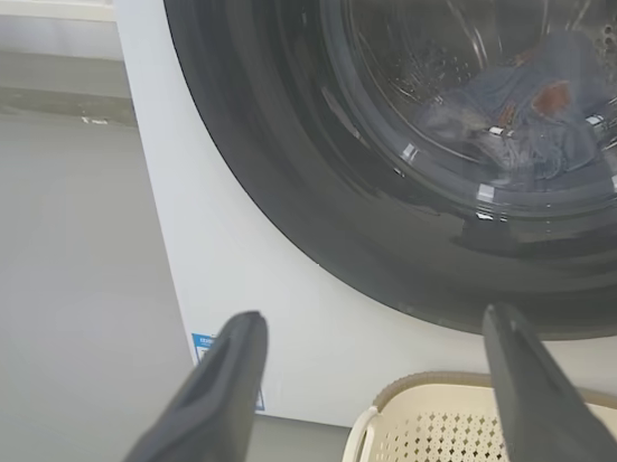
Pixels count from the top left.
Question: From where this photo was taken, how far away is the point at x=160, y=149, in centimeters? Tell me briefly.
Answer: The depth of the point at x=160, y=149 is 47.8 centimeters.

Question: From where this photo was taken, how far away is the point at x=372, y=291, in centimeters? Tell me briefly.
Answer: The depth of the point at x=372, y=291 is 44.6 centimeters.

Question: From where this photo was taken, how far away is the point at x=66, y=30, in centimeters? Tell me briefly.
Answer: The depth of the point at x=66, y=30 is 154.8 centimeters.

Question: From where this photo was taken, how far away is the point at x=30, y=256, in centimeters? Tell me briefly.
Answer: The depth of the point at x=30, y=256 is 98.6 centimeters.

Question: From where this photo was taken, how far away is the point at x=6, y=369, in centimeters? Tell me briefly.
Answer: The depth of the point at x=6, y=369 is 76.6 centimeters.

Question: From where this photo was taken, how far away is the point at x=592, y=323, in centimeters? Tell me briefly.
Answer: The depth of the point at x=592, y=323 is 38.7 centimeters.

